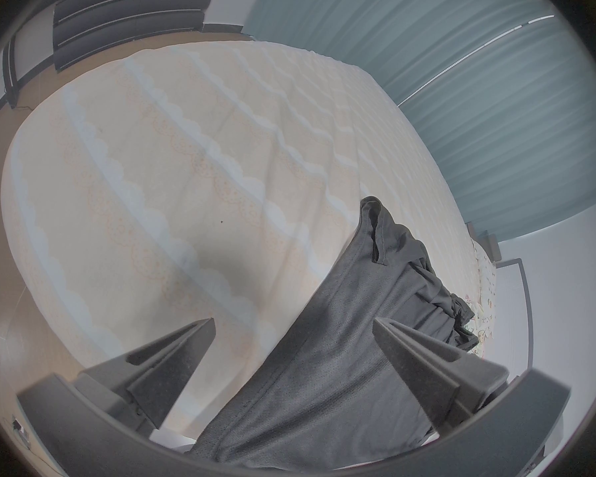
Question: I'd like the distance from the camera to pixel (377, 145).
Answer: 0.327 meters

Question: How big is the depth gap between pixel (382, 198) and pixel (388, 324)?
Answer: 0.179 meters

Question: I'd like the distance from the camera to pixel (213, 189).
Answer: 0.121 meters

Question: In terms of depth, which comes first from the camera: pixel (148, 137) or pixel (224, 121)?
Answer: pixel (148, 137)

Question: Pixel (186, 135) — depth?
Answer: 0.118 meters

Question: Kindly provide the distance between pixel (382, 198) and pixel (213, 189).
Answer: 0.245 meters

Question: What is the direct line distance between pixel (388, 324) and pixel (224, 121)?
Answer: 0.212 meters

